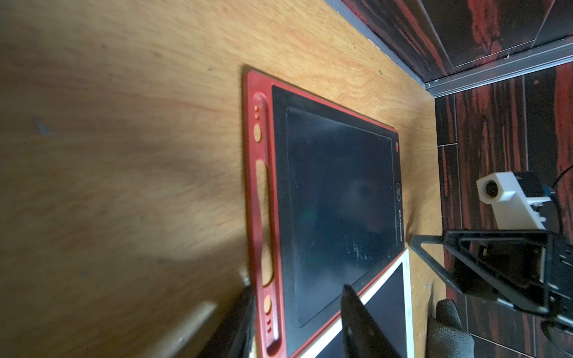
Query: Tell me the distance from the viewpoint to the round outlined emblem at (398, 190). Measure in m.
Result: 0.25 m
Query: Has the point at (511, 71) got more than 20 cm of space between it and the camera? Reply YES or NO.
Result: YES
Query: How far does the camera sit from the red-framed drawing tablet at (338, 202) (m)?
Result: 0.15 m
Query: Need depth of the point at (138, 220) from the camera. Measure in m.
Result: 0.07 m
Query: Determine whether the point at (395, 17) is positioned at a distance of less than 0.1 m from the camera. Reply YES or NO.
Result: NO
